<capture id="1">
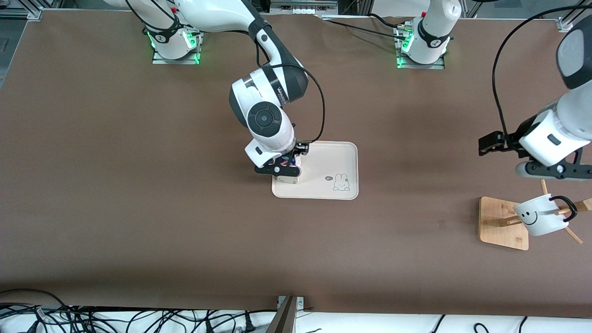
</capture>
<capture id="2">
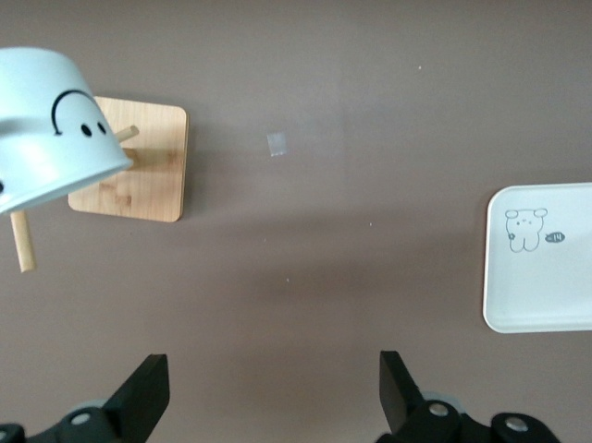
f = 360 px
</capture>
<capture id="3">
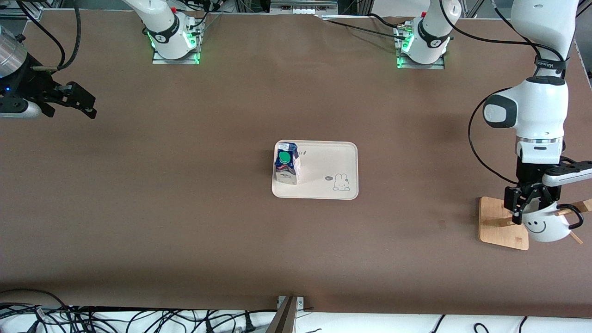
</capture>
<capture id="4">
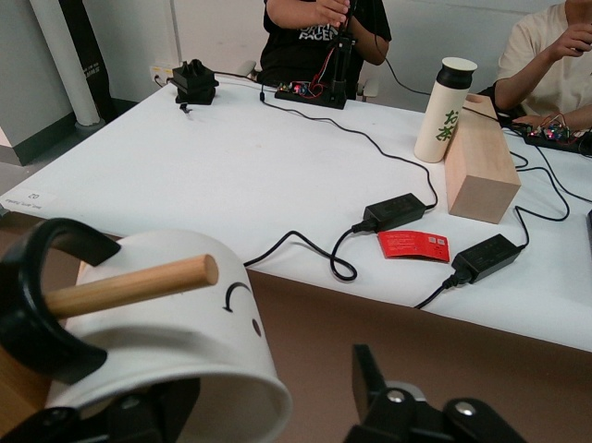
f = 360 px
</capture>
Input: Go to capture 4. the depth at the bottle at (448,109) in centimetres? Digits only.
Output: 73.4
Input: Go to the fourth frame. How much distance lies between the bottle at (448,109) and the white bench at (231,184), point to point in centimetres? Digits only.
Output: 46.7
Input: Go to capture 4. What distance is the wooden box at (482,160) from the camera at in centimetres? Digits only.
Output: 65.9
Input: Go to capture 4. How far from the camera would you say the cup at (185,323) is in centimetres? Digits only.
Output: 13.6
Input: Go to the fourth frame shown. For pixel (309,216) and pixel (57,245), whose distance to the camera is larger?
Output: pixel (309,216)
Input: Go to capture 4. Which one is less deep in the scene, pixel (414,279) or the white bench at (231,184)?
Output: pixel (414,279)
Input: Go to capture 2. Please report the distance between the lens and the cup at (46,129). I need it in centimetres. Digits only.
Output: 22.6
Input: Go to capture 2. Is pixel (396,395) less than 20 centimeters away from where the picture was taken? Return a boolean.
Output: true
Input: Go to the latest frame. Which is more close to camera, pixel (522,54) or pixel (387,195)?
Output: pixel (387,195)
